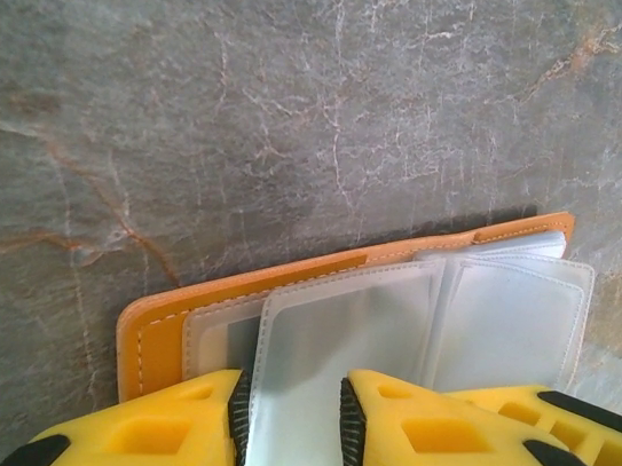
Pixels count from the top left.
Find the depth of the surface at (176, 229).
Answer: 82 mm.
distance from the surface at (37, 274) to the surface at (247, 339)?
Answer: 42 mm.
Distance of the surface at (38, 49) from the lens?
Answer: 61 mm.
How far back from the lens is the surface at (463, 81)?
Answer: 119 mm.
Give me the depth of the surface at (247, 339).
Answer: 94 mm.
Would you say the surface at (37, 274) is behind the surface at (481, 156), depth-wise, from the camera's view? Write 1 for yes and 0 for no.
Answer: 0
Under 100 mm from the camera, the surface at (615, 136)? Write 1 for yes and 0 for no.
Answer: 0
